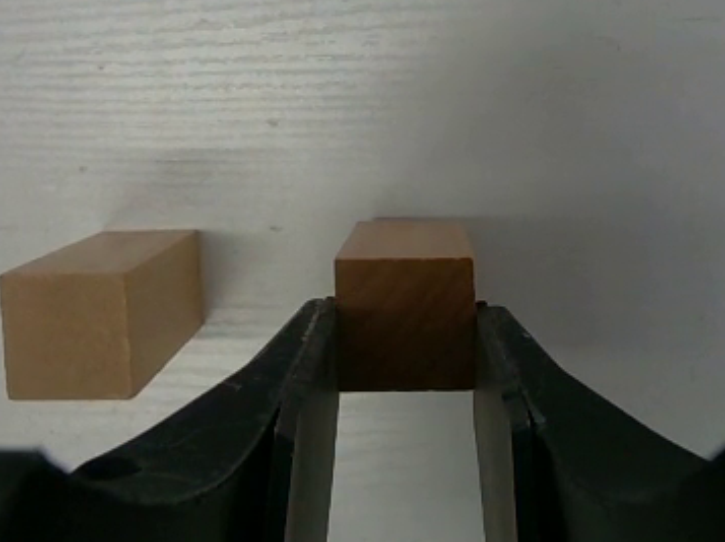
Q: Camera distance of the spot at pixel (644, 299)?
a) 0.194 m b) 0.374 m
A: a
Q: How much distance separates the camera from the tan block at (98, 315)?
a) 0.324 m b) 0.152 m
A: b
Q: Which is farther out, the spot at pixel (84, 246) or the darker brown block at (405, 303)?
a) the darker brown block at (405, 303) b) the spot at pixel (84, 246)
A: b
